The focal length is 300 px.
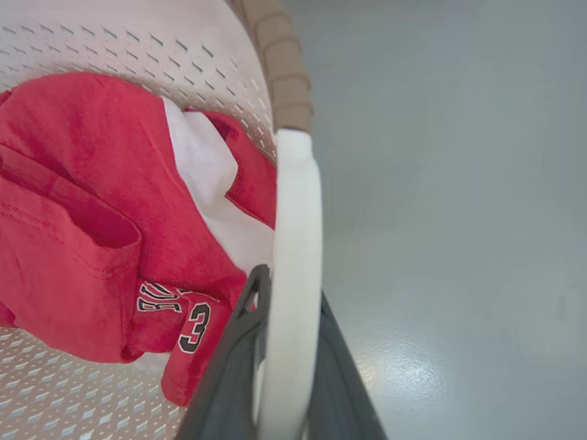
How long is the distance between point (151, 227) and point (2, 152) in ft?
0.314

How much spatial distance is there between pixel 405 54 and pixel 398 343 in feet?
0.645

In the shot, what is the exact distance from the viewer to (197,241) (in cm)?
15.9

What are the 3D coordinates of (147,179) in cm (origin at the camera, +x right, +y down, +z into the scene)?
(-8.0, -2.2, 16.0)

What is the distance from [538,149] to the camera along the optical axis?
0.639 feet

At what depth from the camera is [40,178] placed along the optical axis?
0.156m

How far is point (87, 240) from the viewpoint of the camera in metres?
0.146

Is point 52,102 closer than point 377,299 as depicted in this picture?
Yes

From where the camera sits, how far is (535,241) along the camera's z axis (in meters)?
0.198

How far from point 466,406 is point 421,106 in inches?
8.12

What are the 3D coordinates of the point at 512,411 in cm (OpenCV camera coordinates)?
(14.7, 12.9, 20.4)

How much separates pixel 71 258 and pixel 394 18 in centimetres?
24.7

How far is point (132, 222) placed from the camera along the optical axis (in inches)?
6.16

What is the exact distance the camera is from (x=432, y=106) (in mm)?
201

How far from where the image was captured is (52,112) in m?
0.156

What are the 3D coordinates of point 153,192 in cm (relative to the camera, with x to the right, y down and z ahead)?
(-7.7, -1.5, 15.9)

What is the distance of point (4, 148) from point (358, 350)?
0.836 feet

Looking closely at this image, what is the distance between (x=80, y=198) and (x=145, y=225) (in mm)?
39

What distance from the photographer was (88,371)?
19.9 cm
